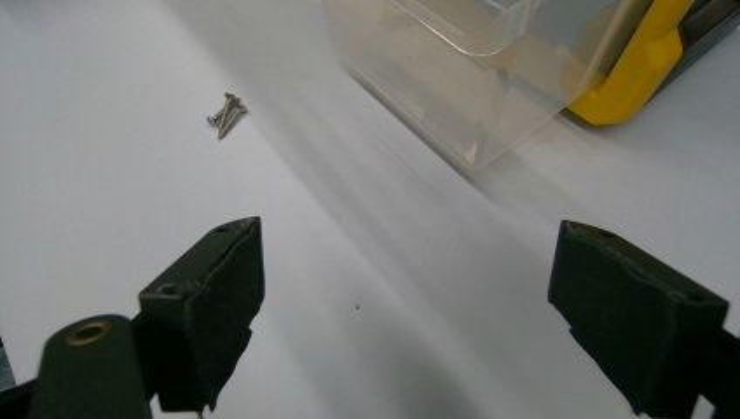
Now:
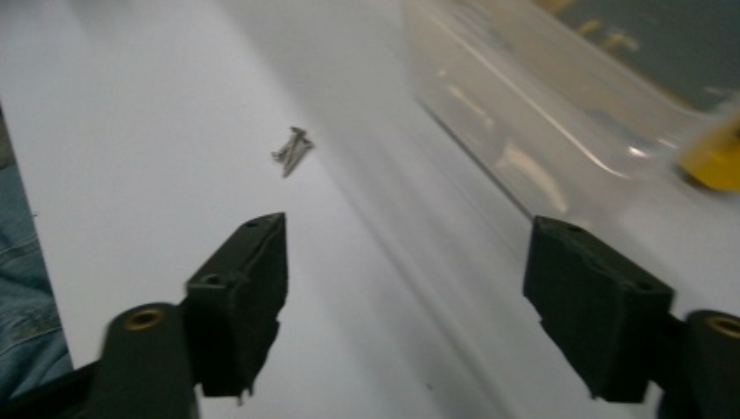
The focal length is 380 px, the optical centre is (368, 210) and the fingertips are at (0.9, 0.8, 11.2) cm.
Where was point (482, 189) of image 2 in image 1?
[417, 152]
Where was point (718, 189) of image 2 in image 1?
[596, 123]
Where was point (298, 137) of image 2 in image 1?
[232, 103]
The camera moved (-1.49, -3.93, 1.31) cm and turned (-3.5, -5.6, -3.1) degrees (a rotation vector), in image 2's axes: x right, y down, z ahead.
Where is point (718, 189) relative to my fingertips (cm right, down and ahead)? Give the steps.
Match in image 1: (596, 123)
Lens distortion: small
With the camera's turn undone = (596, 123) rotated by (3.5, 5.6, 3.1) degrees = (660, 106)
Disparity in y = 106 − 189 = -83 px
Pixels from centre = 106 − 210 = -104 px
Depth = (focal length × move down − pixels from centre × move ahead) ÷ disparity = (380 × (-3.93) − (-104) × 1.31) ÷ (-83) = (-1493.4 − (-136.24)) ÷ (-83) = -1357.16 ÷ (-83) = 16.4 cm
Right of the camera ≈ 15.3 cm
Down from the camera ≈ -0.9 cm
Offset = (right, down, depth) − fingertips = (15.3, -0.9, 16.4) − (0.9, 0.8, 11.2) = (14.4, -1.7, 5.2) cm
Between the fingers? no
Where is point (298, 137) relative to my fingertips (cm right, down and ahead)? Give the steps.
Match in image 1: (232, 103)
Lens distortion: small
With the camera's turn undone = (232, 103) rotated by (3.5, 5.6, 3.1) degrees = (277, 75)
Disparity in y = 75 − 137 = -62 px
Pixels from centre = 75 − 210 = -135 px
Depth = (focal length × move down − pixels from centre × move ahead) ÷ disparity = (380 × (-3.93) − (-135) × 1.31) ÷ (-62) = (-1493.4 − (-176.85)) ÷ (-62) = -1316.55 ÷ (-62) = 21.2 cm
Right of the camera = (x − centre x) × depth ÷ focal length = (298 − 368) × 21.2 ÷ 380 = -3.9 cm
Down from the camera = (y − centre y) × depth ÷ focal length = (137 − 210) × 21.2 ÷ 380 = -4.1 cm
Offset = (right, down, depth) − fingertips = (-3.9, -4.1, 21.2) − (0.9, 0.8, 11.2) = (-4.8, -4.9, 10.0) cm
Between the fingers? no
